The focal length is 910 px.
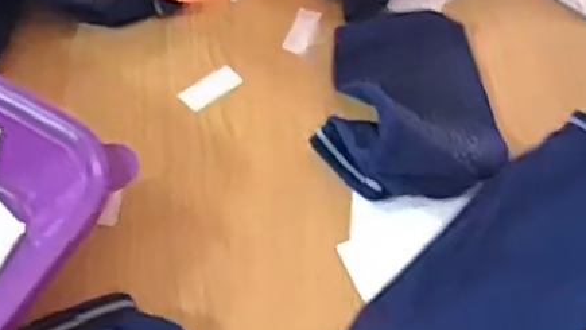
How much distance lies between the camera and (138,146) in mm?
491

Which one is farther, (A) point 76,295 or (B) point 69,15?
(B) point 69,15

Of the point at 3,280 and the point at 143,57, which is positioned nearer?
the point at 3,280

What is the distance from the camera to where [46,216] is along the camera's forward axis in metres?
0.460

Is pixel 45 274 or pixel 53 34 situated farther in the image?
pixel 53 34

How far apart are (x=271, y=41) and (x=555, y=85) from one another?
0.551 feet

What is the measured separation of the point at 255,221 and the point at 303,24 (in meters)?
0.140

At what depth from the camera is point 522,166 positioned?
471mm

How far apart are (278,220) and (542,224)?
132 mm

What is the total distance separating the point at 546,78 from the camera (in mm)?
520

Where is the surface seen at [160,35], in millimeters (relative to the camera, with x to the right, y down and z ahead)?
(-77, -76, 549)

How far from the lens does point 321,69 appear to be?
52.4 cm

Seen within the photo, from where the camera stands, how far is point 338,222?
1.549ft

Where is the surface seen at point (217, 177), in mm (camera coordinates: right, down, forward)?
(-39, 6, 480)

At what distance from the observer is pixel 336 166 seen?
0.483 m

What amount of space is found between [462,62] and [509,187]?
97 millimetres

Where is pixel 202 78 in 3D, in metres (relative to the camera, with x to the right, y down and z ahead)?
(-0.051, -0.049, 0.527)

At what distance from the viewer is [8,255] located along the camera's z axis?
46.0 centimetres

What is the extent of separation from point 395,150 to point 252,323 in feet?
0.364

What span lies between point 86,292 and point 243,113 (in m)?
0.130

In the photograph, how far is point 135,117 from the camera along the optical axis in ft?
1.667
